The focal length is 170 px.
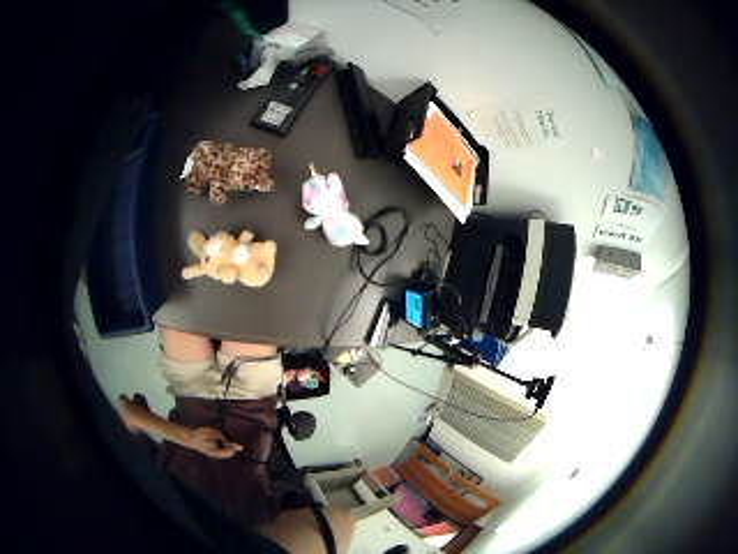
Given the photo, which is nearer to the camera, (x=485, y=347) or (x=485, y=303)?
(x=485, y=303)

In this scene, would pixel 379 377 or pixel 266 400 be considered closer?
pixel 266 400

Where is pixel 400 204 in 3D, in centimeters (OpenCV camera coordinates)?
(7.2, -17.7, 47.2)

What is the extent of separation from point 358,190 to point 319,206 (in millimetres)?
142

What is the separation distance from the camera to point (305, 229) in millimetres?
347

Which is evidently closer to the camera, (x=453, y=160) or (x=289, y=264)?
(x=289, y=264)

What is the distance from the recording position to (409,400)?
5.483ft

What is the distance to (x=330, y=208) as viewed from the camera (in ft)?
1.006

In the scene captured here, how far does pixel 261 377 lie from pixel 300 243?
0.417m

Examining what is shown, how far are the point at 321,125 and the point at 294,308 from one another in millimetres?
423

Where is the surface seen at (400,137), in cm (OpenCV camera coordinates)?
(6.0, -30.3, 34.5)

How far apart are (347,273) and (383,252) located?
0.360ft

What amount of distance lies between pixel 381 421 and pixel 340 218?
213.2 cm

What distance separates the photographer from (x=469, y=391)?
5.805ft

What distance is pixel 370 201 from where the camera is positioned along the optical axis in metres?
0.420

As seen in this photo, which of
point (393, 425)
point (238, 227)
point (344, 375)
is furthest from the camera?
point (393, 425)

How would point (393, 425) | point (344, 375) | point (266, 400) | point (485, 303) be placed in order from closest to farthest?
point (266, 400) < point (485, 303) < point (344, 375) < point (393, 425)

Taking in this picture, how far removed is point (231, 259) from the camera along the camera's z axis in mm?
225

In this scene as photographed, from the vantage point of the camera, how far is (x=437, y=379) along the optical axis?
1937mm

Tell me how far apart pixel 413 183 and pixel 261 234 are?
0.434 metres

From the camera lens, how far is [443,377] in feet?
6.653

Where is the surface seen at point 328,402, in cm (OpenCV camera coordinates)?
(-36.7, 108.8, 114.0)

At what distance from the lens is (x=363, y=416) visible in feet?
4.403
